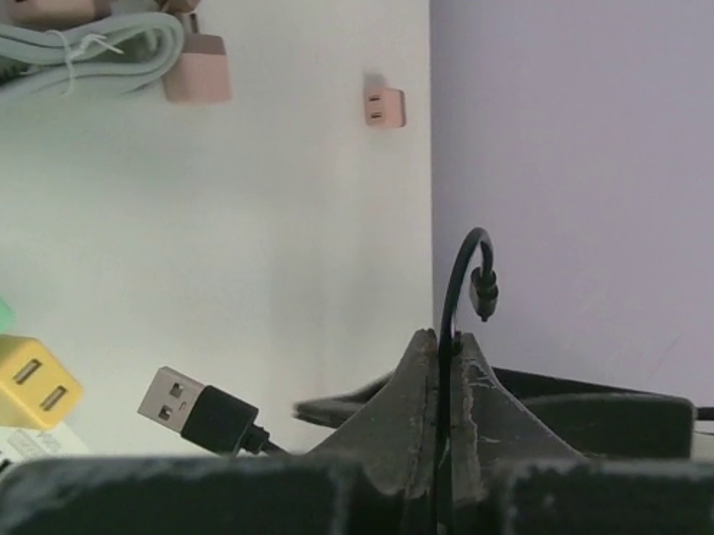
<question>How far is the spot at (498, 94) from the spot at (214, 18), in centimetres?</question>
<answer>44.2</answer>
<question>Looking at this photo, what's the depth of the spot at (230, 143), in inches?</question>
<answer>19.8</answer>
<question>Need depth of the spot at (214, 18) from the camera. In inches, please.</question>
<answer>19.3</answer>
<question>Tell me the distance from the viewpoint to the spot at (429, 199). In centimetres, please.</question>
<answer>80.7</answer>
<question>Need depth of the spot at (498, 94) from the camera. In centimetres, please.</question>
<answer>81.6</answer>
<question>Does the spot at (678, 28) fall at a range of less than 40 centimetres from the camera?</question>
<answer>nope</answer>
